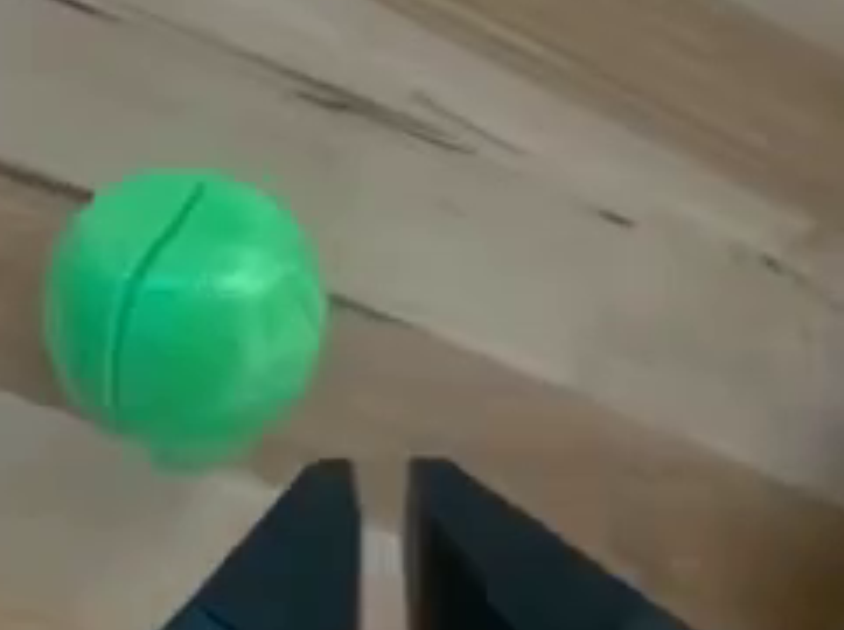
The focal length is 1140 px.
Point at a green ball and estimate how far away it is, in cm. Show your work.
Pixel: (187, 316)
Edge pixels: (62, 231), (303, 387)
Span in pixels = sqrt((303 - 62)^2 + (387 - 231)^2) = 287 px
Real span: about 4.8 cm
Depth = focal length * real span / span in pixels = 1140 * 4.8 / 287 = 19.1 cm
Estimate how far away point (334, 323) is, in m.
0.234
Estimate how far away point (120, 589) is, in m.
0.239
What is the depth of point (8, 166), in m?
0.215
